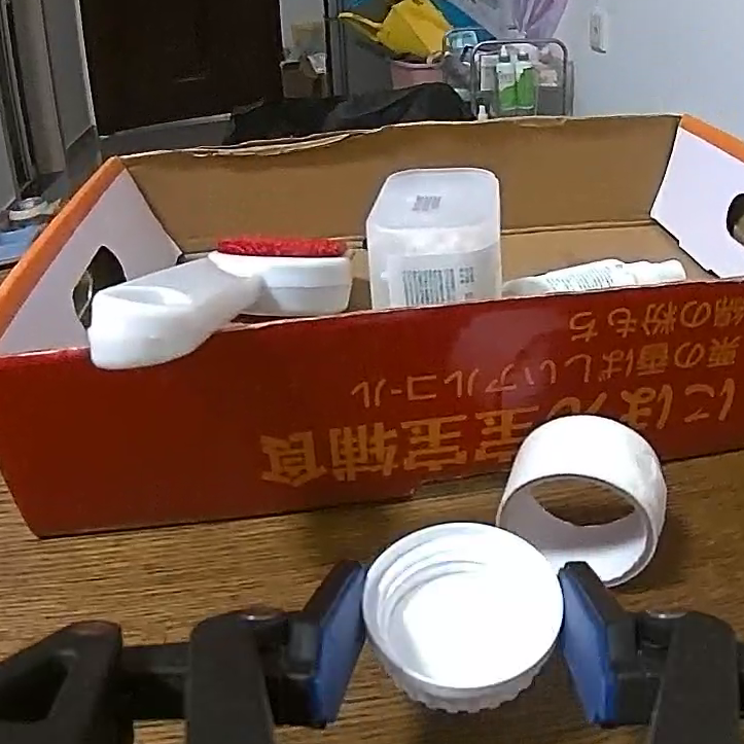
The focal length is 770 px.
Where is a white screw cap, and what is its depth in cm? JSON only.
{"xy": [462, 624], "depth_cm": 13.4}
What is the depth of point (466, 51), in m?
1.828
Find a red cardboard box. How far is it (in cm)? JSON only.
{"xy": [429, 405], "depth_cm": 22.7}
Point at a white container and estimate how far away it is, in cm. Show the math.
Location: (434, 236)
Edges: (363, 241), (500, 235)
Size in the image = √((500 − 363)² + (241 − 235)²) = 137 px
Real size ≈ 4.2 cm
Depth = focal length × real size ÷ size in the image = 770 × 4.2 ÷ 137 = 23.6 cm
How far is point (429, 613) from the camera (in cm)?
13.5
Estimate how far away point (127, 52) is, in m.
3.889
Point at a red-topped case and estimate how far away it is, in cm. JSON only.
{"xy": [285, 272], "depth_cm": 25.7}
